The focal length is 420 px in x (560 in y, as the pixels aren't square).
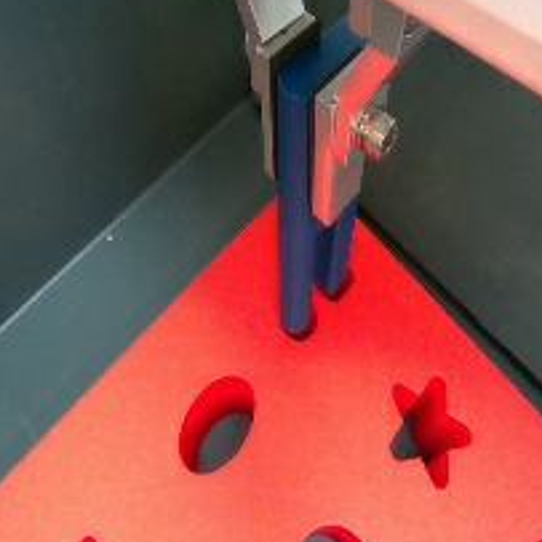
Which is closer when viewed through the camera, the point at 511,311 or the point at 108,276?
the point at 511,311

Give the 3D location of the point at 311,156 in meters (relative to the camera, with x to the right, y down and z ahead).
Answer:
(0.013, -0.027, 0.130)

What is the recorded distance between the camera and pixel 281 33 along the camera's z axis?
0.123 meters

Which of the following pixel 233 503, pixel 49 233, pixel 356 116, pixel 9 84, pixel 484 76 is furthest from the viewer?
pixel 49 233

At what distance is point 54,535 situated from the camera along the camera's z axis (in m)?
0.169

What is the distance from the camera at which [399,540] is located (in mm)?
169

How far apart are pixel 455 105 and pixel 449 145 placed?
0.058ft

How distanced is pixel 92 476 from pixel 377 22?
168mm

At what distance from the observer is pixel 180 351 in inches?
7.77

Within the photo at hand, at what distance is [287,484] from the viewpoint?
0.176m

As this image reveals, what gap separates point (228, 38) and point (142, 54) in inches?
2.59

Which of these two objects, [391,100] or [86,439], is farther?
[391,100]

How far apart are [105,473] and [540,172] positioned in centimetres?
24.6

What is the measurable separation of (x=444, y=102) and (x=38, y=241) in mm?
249

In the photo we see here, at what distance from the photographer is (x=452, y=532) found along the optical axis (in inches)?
6.69

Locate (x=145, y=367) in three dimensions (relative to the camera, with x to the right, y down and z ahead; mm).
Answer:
(-57, 33, 194)

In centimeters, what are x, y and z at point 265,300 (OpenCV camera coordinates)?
(-0.2, 1.1, 20.7)

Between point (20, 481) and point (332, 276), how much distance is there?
0.479ft

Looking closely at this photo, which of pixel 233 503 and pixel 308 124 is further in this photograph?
pixel 233 503

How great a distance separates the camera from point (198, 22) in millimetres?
267

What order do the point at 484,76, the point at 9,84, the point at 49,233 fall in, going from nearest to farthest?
1. the point at 9,84
2. the point at 484,76
3. the point at 49,233

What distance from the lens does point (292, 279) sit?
0.167 m

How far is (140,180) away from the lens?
0.283m
